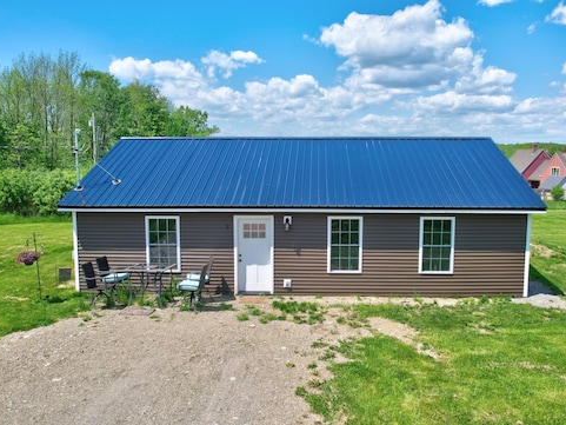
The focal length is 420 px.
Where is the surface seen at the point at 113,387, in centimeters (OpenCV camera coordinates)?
(-246, 256, 628)

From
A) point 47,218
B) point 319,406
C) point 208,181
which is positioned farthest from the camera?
point 47,218

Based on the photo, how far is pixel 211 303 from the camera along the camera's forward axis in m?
10.5

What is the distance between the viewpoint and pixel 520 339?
308 inches

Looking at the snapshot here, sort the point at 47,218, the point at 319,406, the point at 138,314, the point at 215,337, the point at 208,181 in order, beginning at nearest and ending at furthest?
the point at 319,406 < the point at 215,337 < the point at 138,314 < the point at 208,181 < the point at 47,218

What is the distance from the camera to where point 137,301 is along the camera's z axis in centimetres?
1052

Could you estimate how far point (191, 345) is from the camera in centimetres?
779

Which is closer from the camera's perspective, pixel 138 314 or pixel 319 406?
pixel 319 406

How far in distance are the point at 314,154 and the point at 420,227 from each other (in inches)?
156

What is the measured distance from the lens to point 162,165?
12525mm

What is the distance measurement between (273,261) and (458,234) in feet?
15.9

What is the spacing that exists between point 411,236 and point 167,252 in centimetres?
637

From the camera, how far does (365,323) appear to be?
892cm

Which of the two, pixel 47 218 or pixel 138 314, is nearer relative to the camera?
pixel 138 314

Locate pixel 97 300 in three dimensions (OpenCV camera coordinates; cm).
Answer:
(-462, 220, 1075)

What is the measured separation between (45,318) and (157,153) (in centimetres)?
574

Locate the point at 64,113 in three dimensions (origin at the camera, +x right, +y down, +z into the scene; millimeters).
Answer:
(-21658, -9810, 43004)

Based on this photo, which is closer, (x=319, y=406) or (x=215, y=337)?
(x=319, y=406)

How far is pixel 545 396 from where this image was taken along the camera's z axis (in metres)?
5.68

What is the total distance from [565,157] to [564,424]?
66.1m

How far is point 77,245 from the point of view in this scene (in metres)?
11.4

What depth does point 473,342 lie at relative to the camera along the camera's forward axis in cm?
770

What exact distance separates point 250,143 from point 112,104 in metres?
33.2
